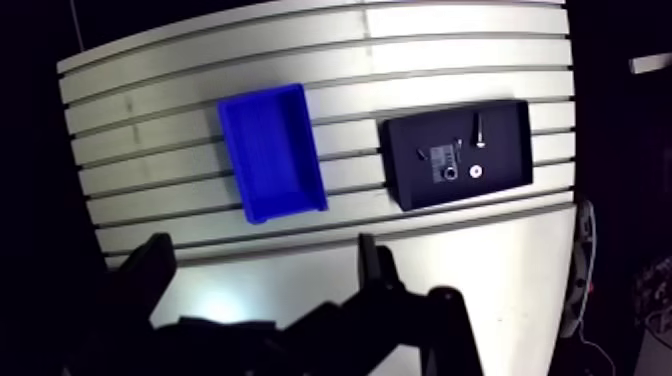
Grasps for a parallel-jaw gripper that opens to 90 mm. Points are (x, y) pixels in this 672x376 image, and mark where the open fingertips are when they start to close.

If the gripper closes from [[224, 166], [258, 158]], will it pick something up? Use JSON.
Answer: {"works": true}

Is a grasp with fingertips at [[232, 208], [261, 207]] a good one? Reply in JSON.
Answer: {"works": false, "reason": "off_balance"}

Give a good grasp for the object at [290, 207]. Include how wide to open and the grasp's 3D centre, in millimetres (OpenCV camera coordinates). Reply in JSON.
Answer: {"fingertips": [[228, 164], [253, 158]], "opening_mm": 34, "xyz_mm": [-115, -46, 473]}

